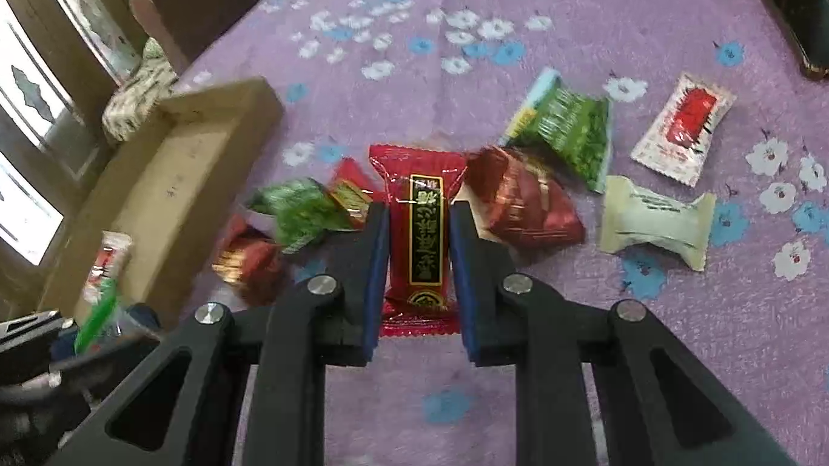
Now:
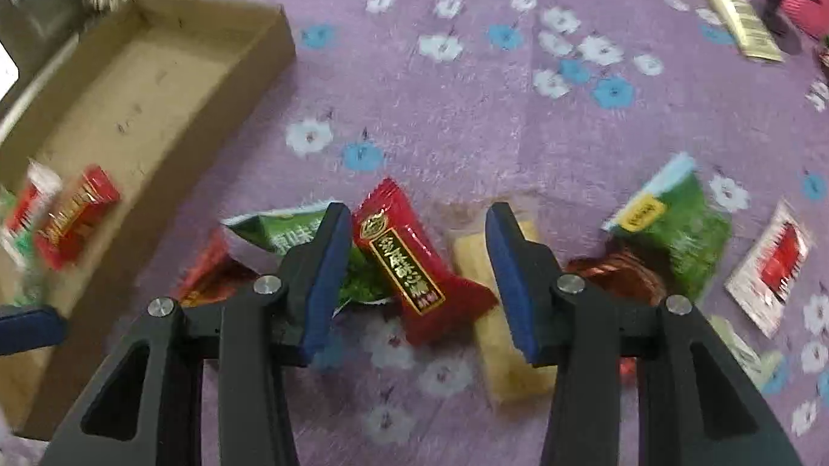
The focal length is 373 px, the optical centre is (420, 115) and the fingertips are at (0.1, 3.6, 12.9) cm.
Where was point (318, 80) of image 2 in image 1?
[299, 119]
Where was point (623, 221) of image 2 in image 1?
[510, 132]
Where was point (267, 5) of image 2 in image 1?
[252, 78]
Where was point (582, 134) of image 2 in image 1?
[482, 89]
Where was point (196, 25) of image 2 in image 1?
[208, 112]
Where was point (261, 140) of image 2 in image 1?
[267, 167]
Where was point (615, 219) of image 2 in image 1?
[505, 133]
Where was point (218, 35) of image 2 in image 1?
[226, 113]
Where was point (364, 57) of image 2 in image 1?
[328, 94]
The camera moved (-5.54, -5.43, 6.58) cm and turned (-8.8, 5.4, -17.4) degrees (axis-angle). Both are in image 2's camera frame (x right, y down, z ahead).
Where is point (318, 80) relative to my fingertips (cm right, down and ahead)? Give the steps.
Match in image 1: (299, 119)
Lens distortion: small
Corrected for the turn = (299, 119) rotated by (8.8, -5.4, 17.4) degrees = (270, 17)
Shift in y = 17 - 80 = -63 px
Pixels from centre = 17 - 115 = -98 px
Depth = (focal length * move down - pixels from centre * move ahead) / shift = (373 * (-5.43) - (-98) * 6.58) / (-63) = (-2025.39 - (-644.84)) / (-63) = -1380.55 / (-63) = 21.9 cm
Right of the camera ≈ -6.2 cm
Down from the camera ≈ -2.1 cm
From the fingertips = (right, down, depth) - fingertips = (-6.2, -2.1, 21.9) - (0.1, 3.6, 12.9) = (-6.3, -5.7, 9.0) cm
Between the fingers? no
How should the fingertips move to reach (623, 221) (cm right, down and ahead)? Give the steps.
Match in image 1: (510, 132)
Lens distortion: too large to triangulate
Depth by eye ≈ 13.6 cm
Right of the camera ≈ 8.6 cm
Down from the camera ≈ 4.5 cm
From the fingertips = (right, down, depth) - fingertips = (8.6, 4.5, 13.6) - (0.1, 3.6, 12.9) = (8.5, 0.9, 0.7) cm
Between the fingers? no
